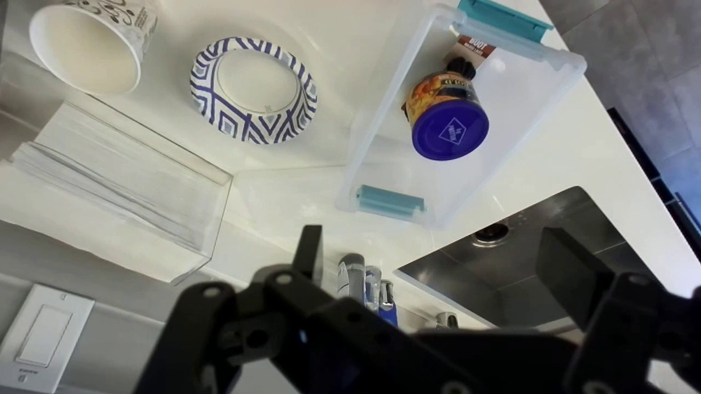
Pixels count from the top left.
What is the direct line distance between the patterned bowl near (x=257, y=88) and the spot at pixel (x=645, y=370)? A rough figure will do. 503 mm
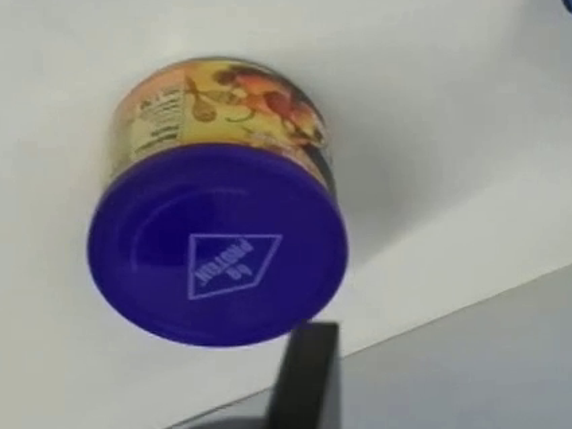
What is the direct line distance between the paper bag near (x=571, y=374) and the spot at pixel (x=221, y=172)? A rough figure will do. 169 mm
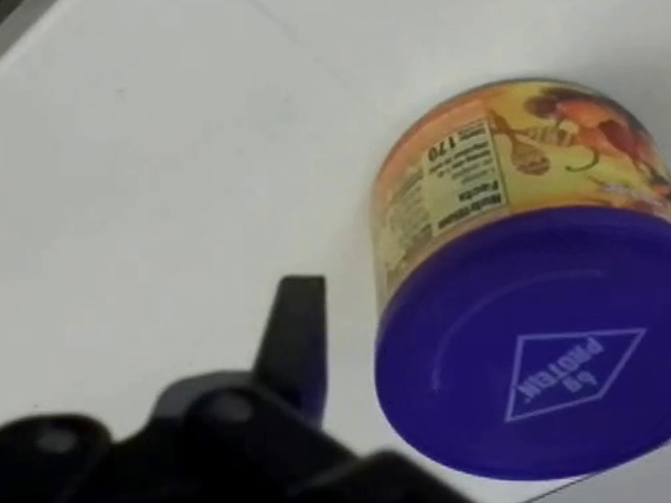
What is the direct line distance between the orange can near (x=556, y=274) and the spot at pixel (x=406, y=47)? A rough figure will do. 71 mm
